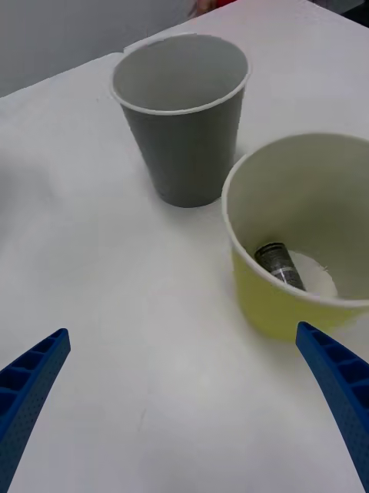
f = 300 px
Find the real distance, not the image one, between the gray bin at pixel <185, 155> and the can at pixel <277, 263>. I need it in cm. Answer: Straight line: 20.9 cm.
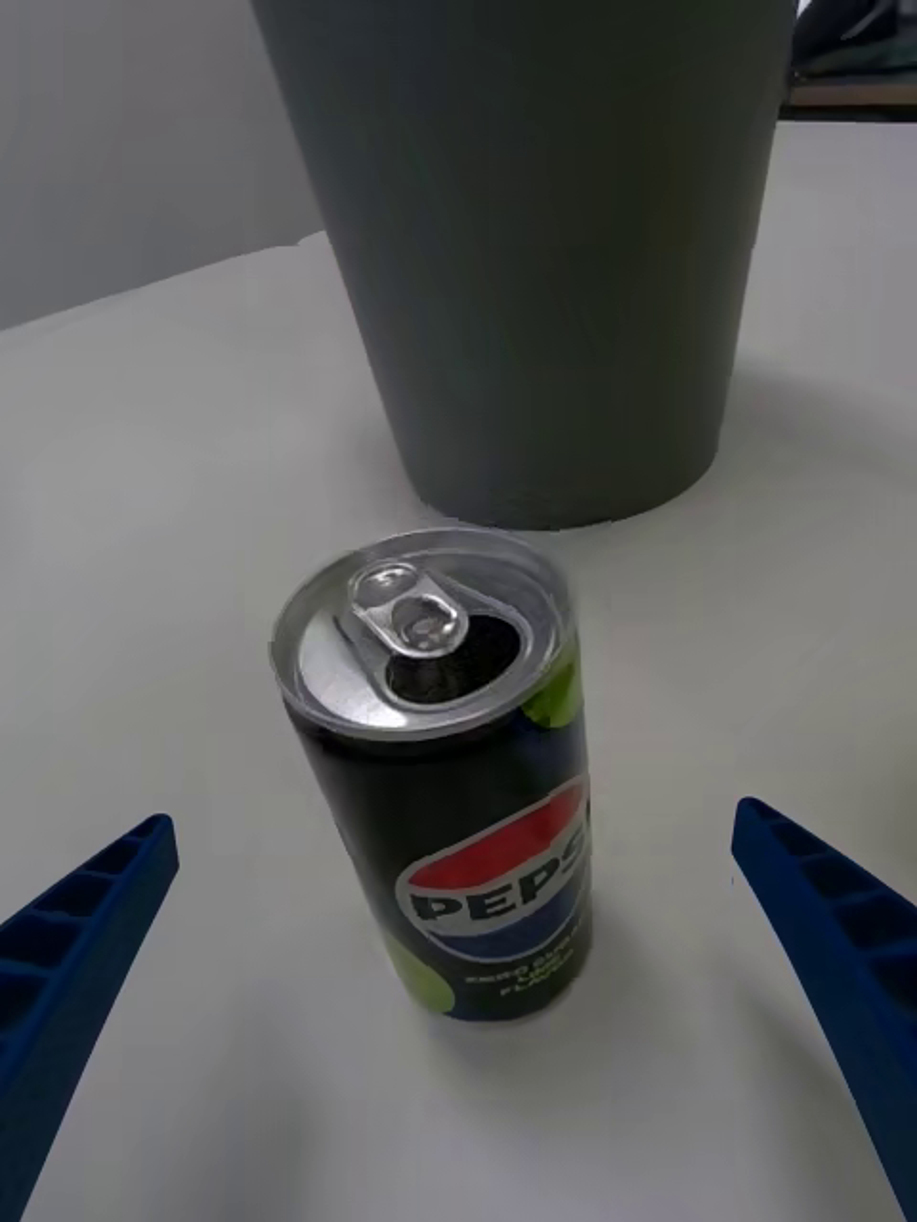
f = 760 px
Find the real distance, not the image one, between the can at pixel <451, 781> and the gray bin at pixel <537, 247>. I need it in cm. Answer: Straight line: 19.6 cm.
